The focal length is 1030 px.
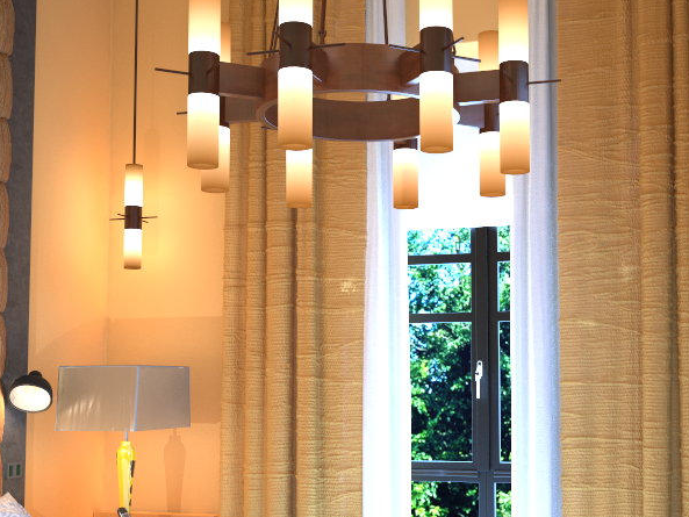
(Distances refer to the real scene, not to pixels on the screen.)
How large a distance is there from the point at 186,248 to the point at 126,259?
33 centimetres

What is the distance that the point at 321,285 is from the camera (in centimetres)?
502

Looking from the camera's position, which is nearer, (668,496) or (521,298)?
(668,496)

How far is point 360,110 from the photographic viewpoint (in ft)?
11.3

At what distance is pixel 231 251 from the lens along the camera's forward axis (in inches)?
203

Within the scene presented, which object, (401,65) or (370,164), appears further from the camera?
(370,164)

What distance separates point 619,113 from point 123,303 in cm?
274

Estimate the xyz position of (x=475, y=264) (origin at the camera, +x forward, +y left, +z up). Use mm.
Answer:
(5146, -660, -29)

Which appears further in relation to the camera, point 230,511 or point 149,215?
point 149,215

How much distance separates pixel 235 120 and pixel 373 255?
177 cm

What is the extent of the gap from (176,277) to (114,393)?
920 mm

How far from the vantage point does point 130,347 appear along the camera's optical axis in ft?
18.1

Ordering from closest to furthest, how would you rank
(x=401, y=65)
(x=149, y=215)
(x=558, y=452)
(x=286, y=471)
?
(x=401, y=65) → (x=558, y=452) → (x=286, y=471) → (x=149, y=215)

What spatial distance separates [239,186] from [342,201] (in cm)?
55

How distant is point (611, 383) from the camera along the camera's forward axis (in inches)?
176

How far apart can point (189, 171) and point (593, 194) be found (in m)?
2.14

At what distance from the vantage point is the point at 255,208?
16.8 ft

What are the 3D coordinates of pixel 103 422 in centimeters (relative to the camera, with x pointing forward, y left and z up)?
(472, 108, -74)

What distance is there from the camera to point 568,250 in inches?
181

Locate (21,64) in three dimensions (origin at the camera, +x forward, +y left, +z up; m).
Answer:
(4.97, 1.49, 0.90)

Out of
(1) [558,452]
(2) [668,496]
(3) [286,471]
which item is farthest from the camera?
(3) [286,471]

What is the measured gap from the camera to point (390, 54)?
2868 mm

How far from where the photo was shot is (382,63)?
286cm
